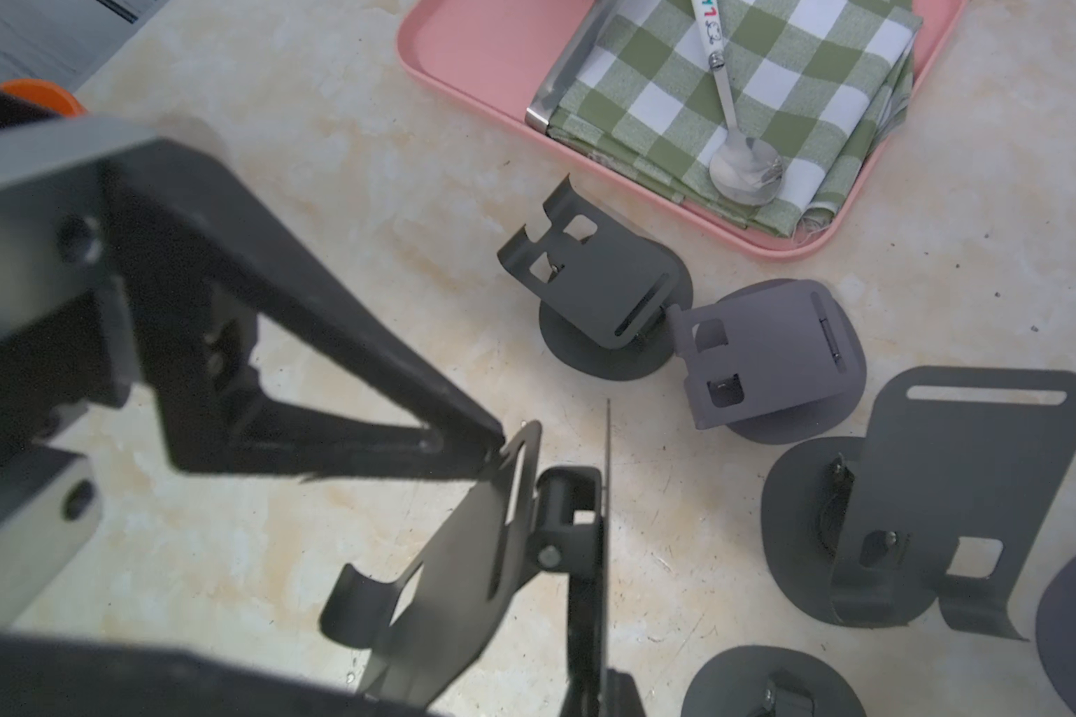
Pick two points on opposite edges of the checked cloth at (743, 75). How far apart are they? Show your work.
Actual size ≈ 16.8 cm
Edge pixels: (610, 23), (886, 131)
Apparent size = sqrt((886 - 610)^2 + (131 - 23)^2) = 296 px
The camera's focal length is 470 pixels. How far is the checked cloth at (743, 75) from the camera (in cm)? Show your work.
Distance from the camera = focal length * actual size / apparent size = 470 * 16.8 / 296 = 26.7 cm
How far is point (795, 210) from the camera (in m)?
0.247
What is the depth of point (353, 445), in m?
0.110
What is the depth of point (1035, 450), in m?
0.138
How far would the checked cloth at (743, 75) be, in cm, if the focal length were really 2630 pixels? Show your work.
Distance from the camera = focal length * actual size / apparent size = 2630 * 16.8 / 296 = 149.3 cm
